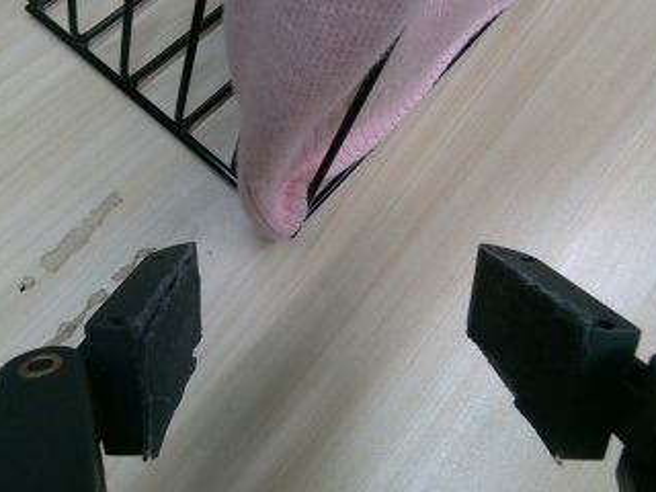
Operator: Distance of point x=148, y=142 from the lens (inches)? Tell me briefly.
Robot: 7.1 in from the camera.
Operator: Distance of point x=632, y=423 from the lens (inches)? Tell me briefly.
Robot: 2.7 in from the camera.
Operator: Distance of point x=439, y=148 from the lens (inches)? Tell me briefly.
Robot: 7.7 in from the camera.
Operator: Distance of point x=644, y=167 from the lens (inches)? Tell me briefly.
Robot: 8.0 in from the camera.
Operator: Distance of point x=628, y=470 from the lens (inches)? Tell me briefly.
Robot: 2.7 in from the camera.
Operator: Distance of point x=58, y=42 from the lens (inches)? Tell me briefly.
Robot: 7.5 in from the camera.
